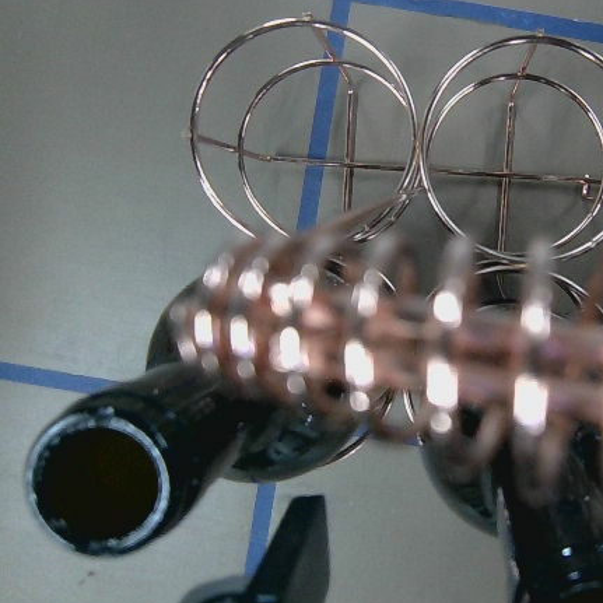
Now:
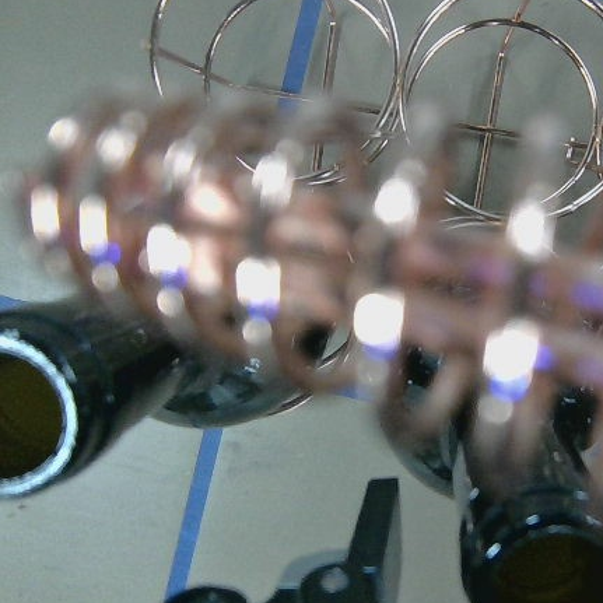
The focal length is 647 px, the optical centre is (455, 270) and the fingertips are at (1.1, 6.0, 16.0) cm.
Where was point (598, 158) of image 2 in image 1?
out of view
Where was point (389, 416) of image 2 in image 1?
[447, 454]
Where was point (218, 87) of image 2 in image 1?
[251, 162]
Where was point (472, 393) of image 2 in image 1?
[508, 433]
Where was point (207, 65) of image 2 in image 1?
[240, 143]
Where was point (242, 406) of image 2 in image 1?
[299, 459]
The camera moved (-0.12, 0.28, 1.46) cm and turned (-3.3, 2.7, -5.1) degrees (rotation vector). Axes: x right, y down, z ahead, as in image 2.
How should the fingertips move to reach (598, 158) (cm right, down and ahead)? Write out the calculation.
Match in image 1: out of view, so can't triangulate
Depth by eye ≈ 33.7 cm
Right of the camera = (x − centre x) × depth / focal length = (598 − 455) × 33.7 / 647 = 7.4 cm
Down from the camera = (y − centre y) × depth / focal length = (158 − 270) × 33.7 / 647 = -5.8 cm
From the fingertips = (right, down, depth) − fingertips = (7.4, -5.8, 33.7) − (1.1, 6.0, 16.0) = (6.3, -11.8, 17.7) cm
Is that point where the fingertips would close? no
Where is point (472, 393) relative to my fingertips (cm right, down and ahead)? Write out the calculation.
Match in image 1: (508, 433)
Lens distortion: small
With the camera's turn undone = (508, 433) rotated by (3.3, -2.7, 5.1) degrees = (464, 396)
Disparity in x = 464 − 472 = -8 px, too small to triangulate
Depth by eye ≈ 17.4 cm
Right of the camera = (x − centre x) × depth / focal length = (472 − 455) × 17.4 / 647 = 0.5 cm
Down from the camera = (y − centre y) × depth / focal length = (393 − 270) × 17.4 / 647 = 3.3 cm
From the fingertips = (right, down, depth) − fingertips = (0.5, 3.3, 17.4) − (1.1, 6.0, 16.0) = (-0.6, -2.7, 1.4) cm
Is that point where the fingertips would close? no
